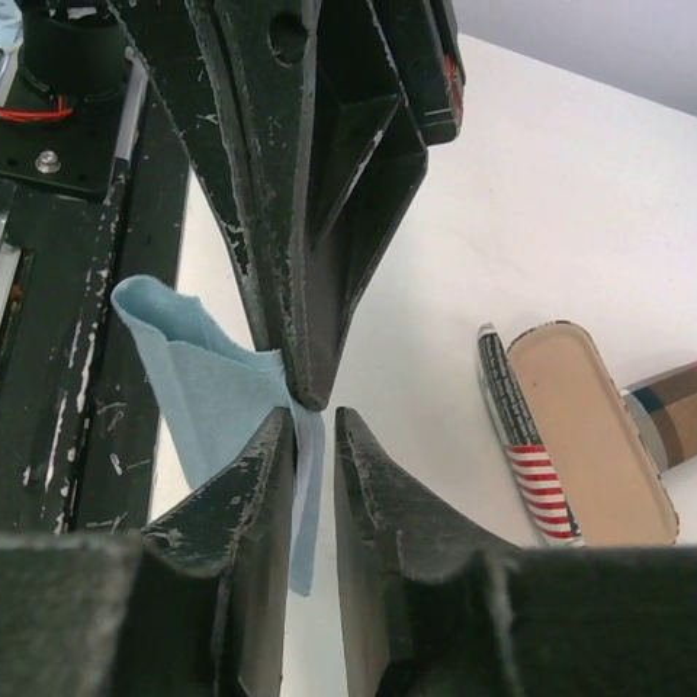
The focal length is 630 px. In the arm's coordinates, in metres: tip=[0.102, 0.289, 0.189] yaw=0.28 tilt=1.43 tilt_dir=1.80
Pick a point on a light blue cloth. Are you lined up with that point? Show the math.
Light blue cloth: pixel (218, 384)
Spot straight below the gripper: (312, 420)
Error right in the image: about -0.023 m
Error up in the image: about 0.009 m
Image right, in the arm's axes = (cos(yaw), sin(yaw)) = (cos(0.28), sin(0.28)) = (0.961, 0.276)
Image up, in the arm's axes = (-sin(yaw), cos(yaw)) = (-0.276, 0.961)
Move = error right * image right + error up * image up = -0.023 * (0.961, 0.276) + 0.009 * (-0.276, 0.961) = (-0.025, 0.002) m
Target = tip + move = (0.102, 0.289) + (-0.025, 0.002) = (0.077, 0.291) m
Distance to move = sqrt((-0.025)^2 + 0.002^2) = 0.025 m
Lined up (within 0.02 m)? 0.025 >= 0.02, so no
